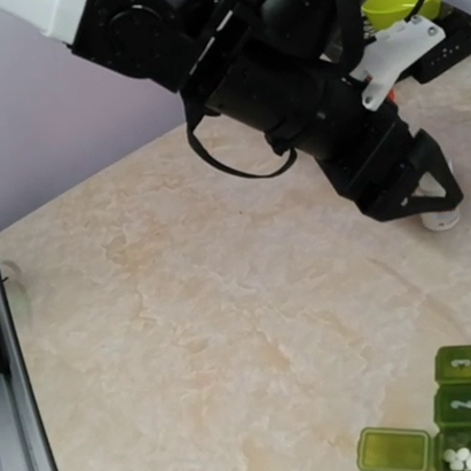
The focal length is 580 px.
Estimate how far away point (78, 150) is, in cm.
79.7
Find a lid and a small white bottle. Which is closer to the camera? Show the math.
Lid: at (386, 450), depth ≈ 31.6 cm
Small white bottle: at (442, 221), depth ≈ 45.9 cm
Depths: 31.6 < 45.9
Closer to the camera: lid
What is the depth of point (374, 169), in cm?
37.9
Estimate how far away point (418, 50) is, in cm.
36.8
